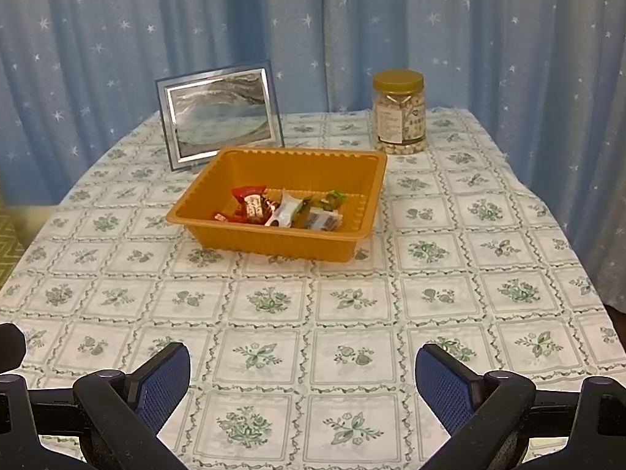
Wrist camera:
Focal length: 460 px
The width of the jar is 3.7 inches.
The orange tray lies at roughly 23.2 inches from the camera.
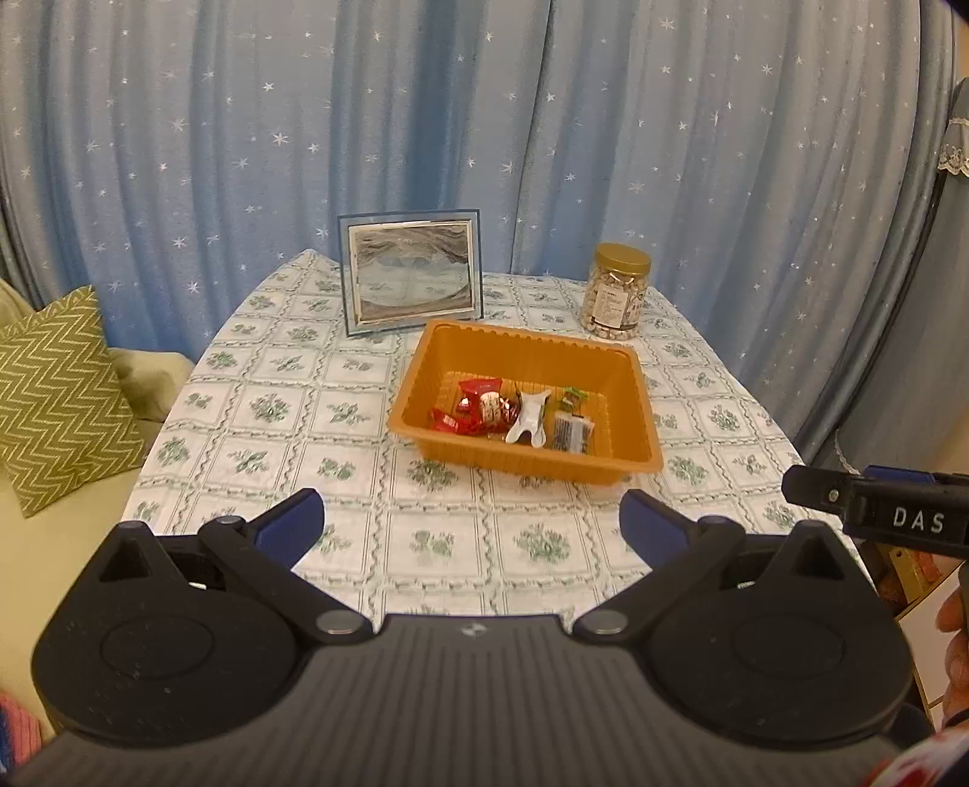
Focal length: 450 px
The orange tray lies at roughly 22.4 inches from the camera.
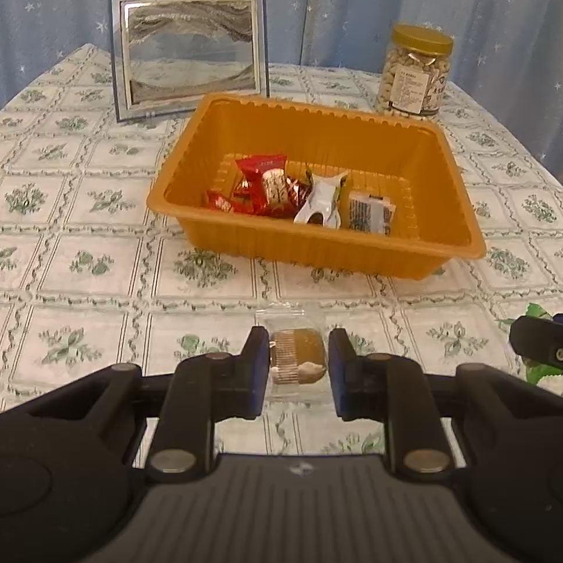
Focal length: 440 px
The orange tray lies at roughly 13.7 inches from the camera.
